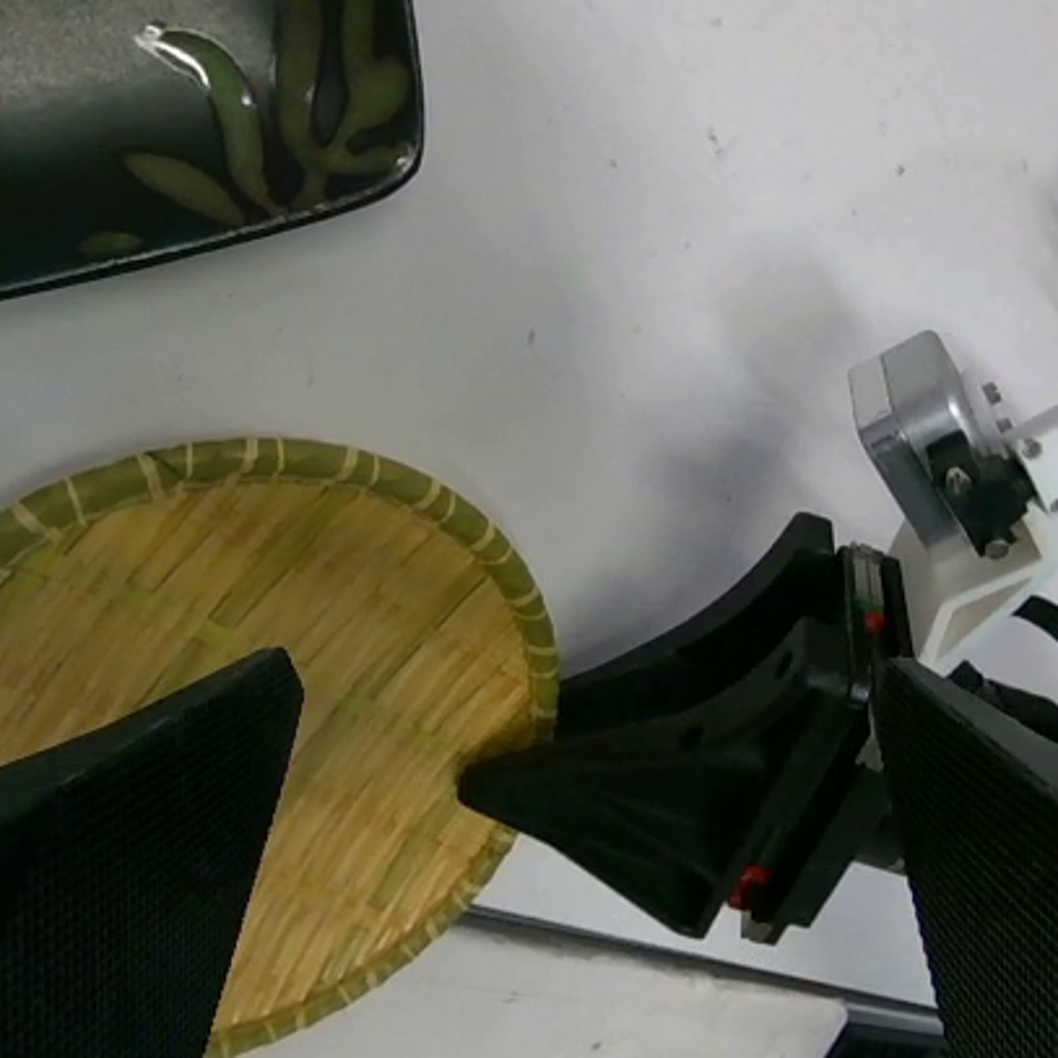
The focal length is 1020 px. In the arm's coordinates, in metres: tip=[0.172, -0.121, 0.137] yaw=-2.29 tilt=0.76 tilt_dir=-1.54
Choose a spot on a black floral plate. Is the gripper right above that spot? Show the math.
Black floral plate: at (55, 102)
Where the gripper would land: (319, 469)
Gap right in the picture: about -0.041 m
Gap up in the picture: about 0.079 m
Picture right, in the arm's axes = (cos(yaw), sin(yaw)) = (cos(-2.29), sin(-2.29)) = (-0.659, -0.752)
Picture up, in the arm's axes = (-sin(yaw), cos(yaw)) = (0.752, -0.659)
Move = gap right * picture right + gap up * picture up = -0.041 * (-0.659, -0.752) + 0.079 * (0.752, -0.659) = (0.086, -0.021) m
Goal = tip + move = (0.172, -0.121) + (0.086, -0.021) = (0.258, -0.142) m
Length of the move = sqrt(0.086^2 + (-0.021)^2) = 0.089 m
Lined up (within 0.02 m)? 0.089 >= 0.02, so no
